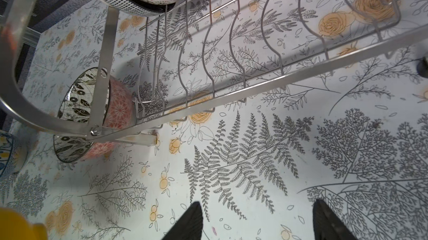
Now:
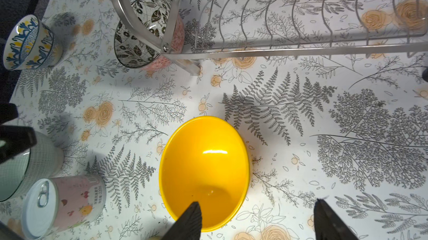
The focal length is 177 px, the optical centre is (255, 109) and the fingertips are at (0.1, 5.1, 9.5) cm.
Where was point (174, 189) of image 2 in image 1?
out of view
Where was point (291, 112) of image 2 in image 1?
[266, 164]
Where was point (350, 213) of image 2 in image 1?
out of view
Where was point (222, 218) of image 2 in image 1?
out of view
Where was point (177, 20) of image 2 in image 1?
[111, 93]
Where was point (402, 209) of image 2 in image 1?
out of view
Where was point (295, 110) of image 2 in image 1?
[270, 160]
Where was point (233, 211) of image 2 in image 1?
out of view
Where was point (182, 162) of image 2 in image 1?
out of view
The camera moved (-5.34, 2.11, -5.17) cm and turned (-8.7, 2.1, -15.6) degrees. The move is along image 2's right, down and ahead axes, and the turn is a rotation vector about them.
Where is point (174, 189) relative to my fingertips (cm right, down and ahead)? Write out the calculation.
In image 1: out of view, so can't triangulate
Depth by eye ≈ 21.2 cm
Right of the camera ≈ -9.8 cm
Down from the camera ≈ 9.0 cm
From the fingertips = (right, down, depth) − fingertips = (-9.8, 9.0, 21.2) − (0.1, 5.1, 9.5) = (-9.9, 3.9, 11.7) cm
Between the fingers? no
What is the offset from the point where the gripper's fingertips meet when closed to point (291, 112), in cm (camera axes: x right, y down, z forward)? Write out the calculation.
In image 1: (266, 164)
Lens distortion: small
Without the rotation = (266, 164) rotated by (8.7, -2.1, 15.6) degrees = (248, 136)
Disparity in x = 248 − 291 = -43 px
Pixels from centre = 248 − 255 = -7 px
Depth = (focal length × move right − pixels from centre × move ahead) ÷ disparity = (177 × (-5.34) − (-7) × (-5.17)) ÷ (-43) = (-945.18 − 36.19) ÷ (-43) = -981.37 ÷ (-43) = 22.8 cm
Right of the camera = (x − centre x) × depth ÷ focal length = (291 − 255) × 22.8 ÷ 177 = 4.6 cm
Down from the camera = (y − centre y) × depth ÷ focal length = (112 − 109) × 22.8 ÷ 177 = 0.4 cm
From the fingertips = (right, down, depth) − fingertips = (4.6, 0.4, 22.8) − (0.1, 5.1, 9.5) = (4.5, -4.7, 13.3) cm
Between the fingers? no
